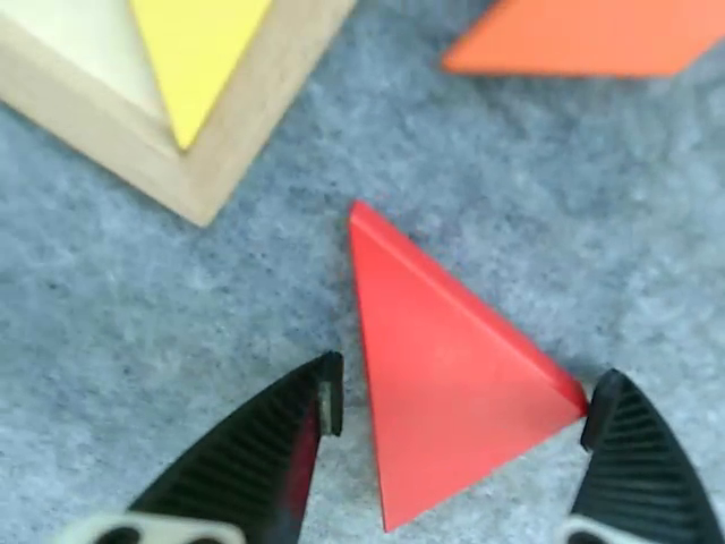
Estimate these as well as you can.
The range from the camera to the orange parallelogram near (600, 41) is 7.4 centimetres.
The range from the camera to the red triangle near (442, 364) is 10.5 centimetres.
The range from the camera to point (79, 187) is 10.2 centimetres.
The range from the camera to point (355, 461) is 13.9 centimetres.
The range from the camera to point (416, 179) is 9.6 centimetres.
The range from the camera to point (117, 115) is 8.7 centimetres.
